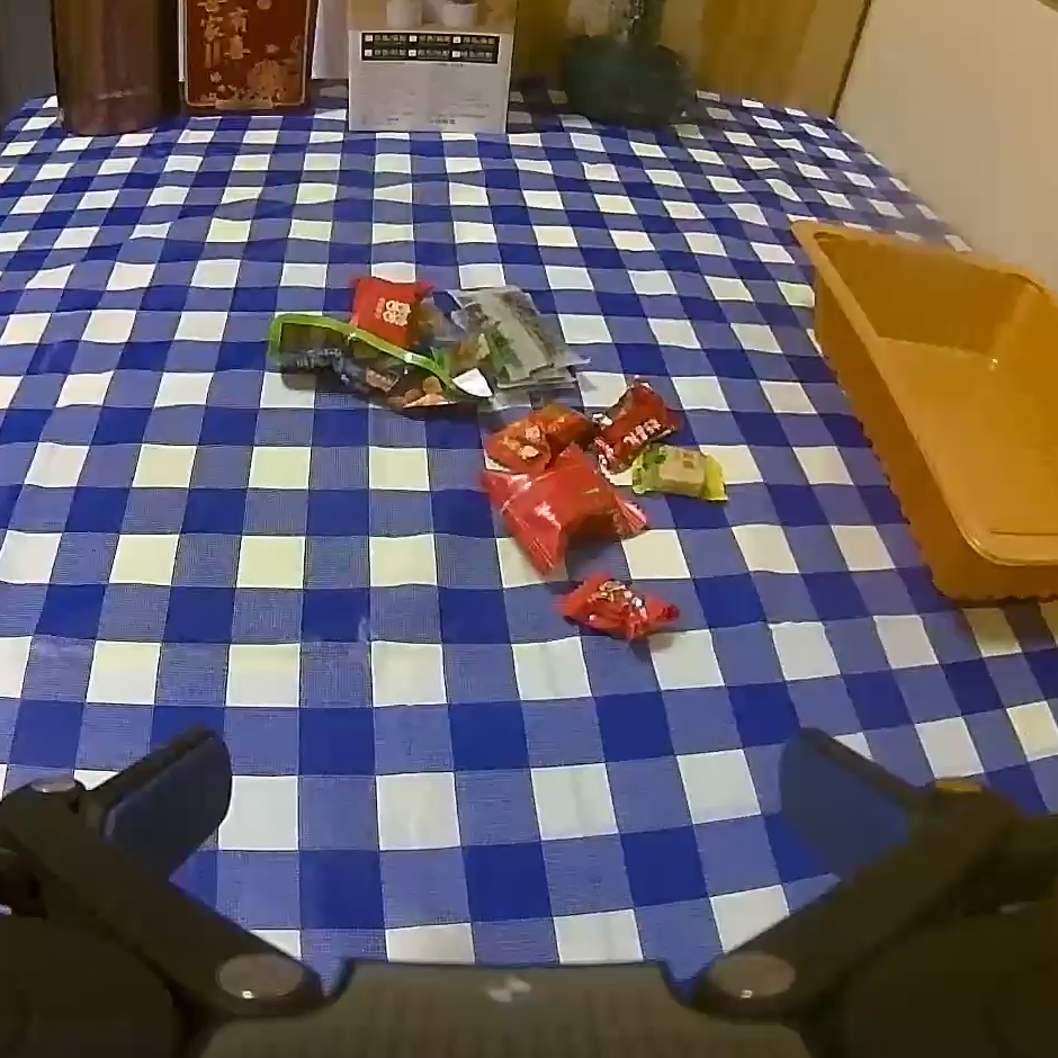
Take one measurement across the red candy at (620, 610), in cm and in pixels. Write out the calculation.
True span ≈ 3.9 cm
Edges: (573, 590), (660, 628)
Span in the image = sqrt((660 - 573)^2 + (628 - 590)^2) = 95 px
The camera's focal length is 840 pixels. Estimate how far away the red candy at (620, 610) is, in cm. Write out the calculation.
Depth = focal length * true span / span in the image = 840 * 3.9 / 95 = 34.5 cm
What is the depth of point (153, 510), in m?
0.355
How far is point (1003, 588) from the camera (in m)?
0.355
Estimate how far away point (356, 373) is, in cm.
40.9
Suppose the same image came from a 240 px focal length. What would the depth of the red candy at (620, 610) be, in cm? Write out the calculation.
Depth = focal length * true span / span in the image = 240 * 3.9 / 95 = 9.9 cm
